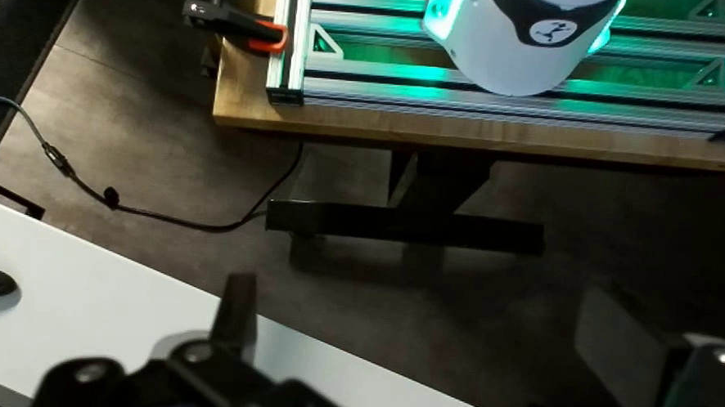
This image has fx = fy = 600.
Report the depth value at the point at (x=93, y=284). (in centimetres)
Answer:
It's about 55.3 cm away.
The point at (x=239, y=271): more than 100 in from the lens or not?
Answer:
no
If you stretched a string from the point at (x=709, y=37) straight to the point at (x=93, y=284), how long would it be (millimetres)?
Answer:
666 mm or so.
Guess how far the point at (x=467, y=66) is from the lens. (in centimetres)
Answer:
Somewhere near 61.7 cm.
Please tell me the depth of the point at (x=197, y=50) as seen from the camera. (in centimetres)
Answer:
It's roughly 153.4 cm from the lens.
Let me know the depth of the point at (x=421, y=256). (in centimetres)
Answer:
Somewhere near 145.8 cm.
